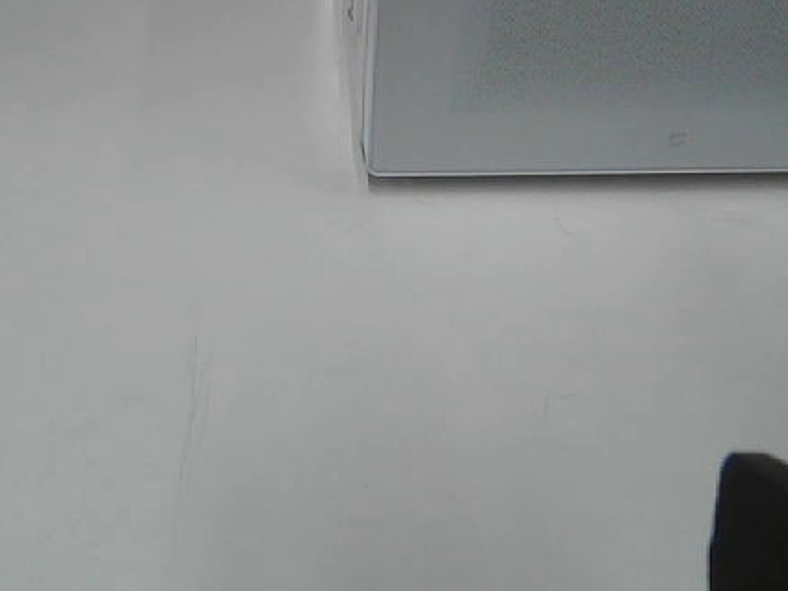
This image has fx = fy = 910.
Distance from the jaw tips to the microwave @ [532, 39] along the approach axis? I need it in m.

0.387

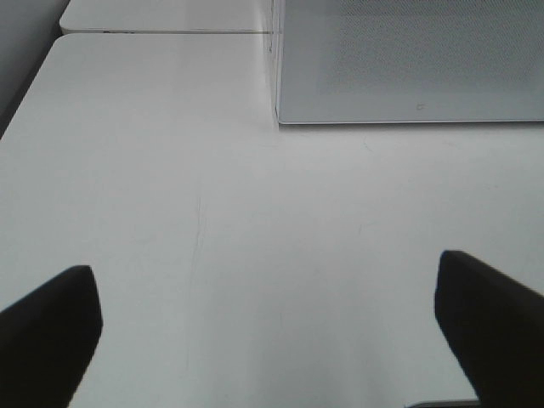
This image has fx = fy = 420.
Distance from the jaw tips to the microwave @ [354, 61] along the approach axis? I need it in m.

0.387

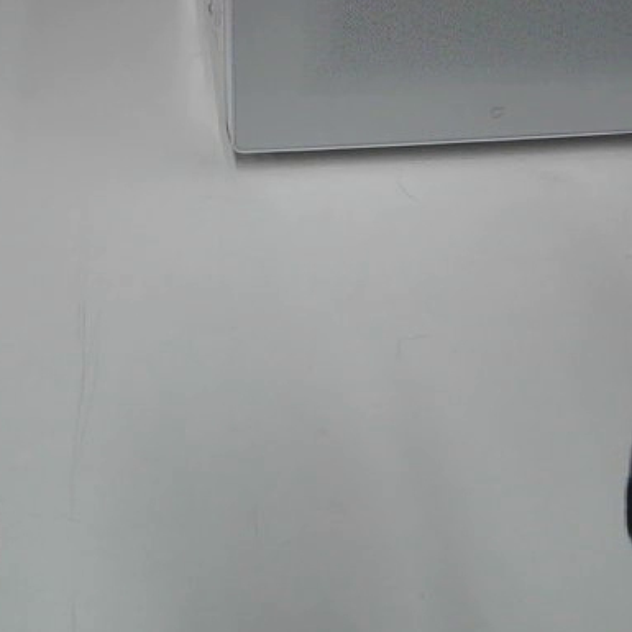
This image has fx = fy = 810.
Distance from the jaw tips to the microwave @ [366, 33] along the approach axis? I need it in m.

0.388

